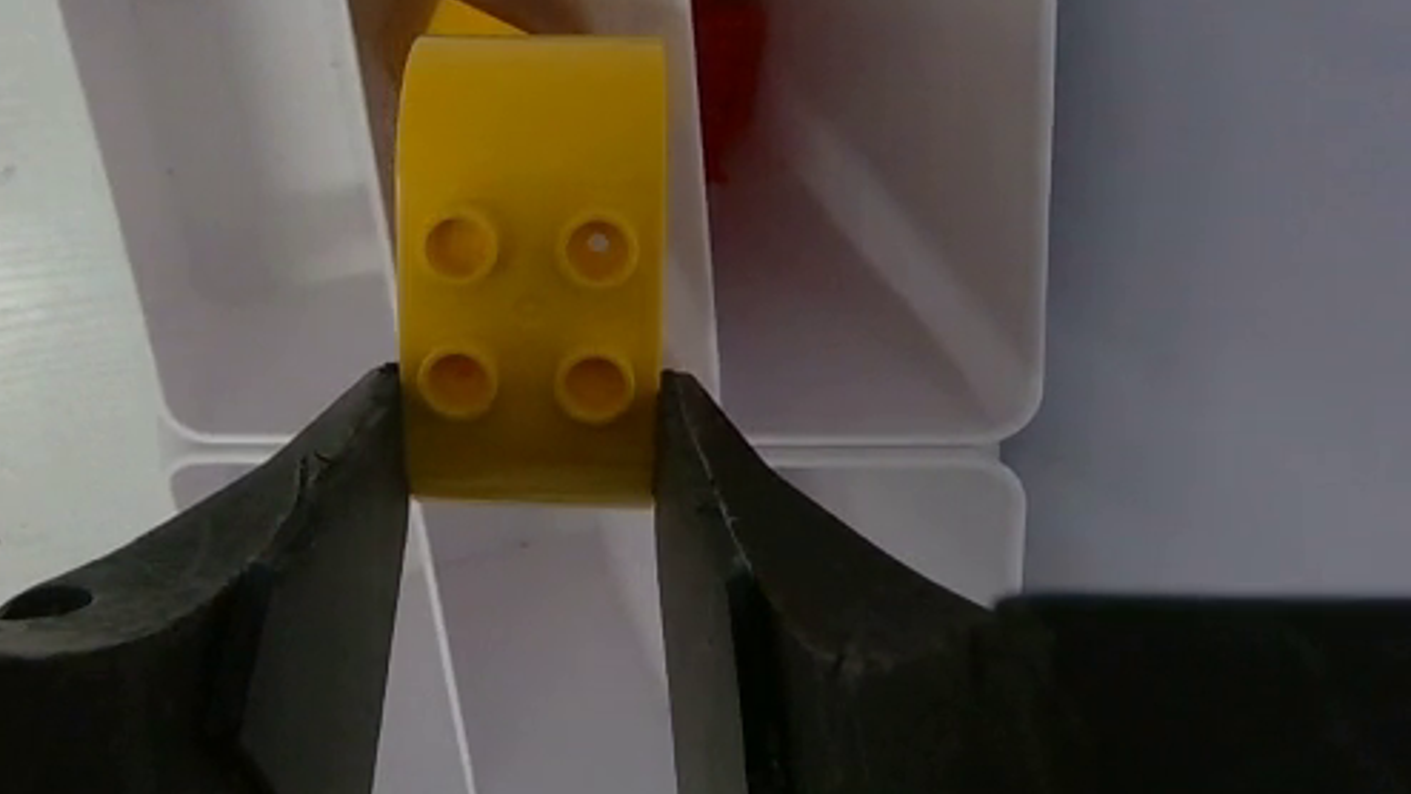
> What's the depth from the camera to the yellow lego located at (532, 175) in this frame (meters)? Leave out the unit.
0.133
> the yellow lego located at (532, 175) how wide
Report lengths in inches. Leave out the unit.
1.2
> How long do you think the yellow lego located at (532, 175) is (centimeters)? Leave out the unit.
5.7
